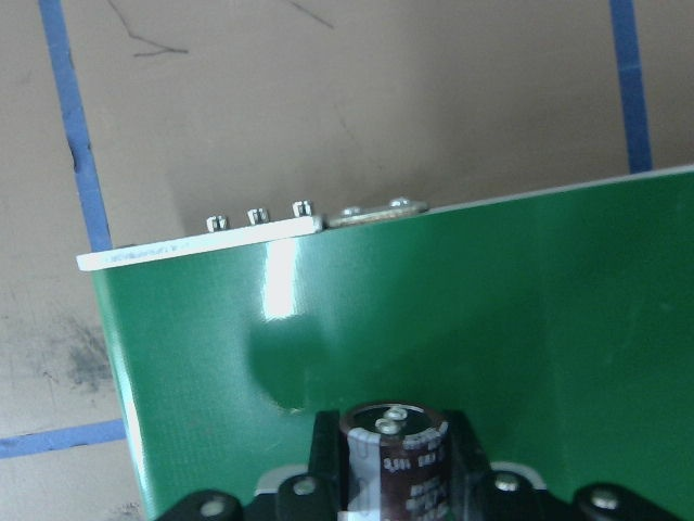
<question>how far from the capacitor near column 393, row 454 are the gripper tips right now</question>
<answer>3.0 cm</answer>
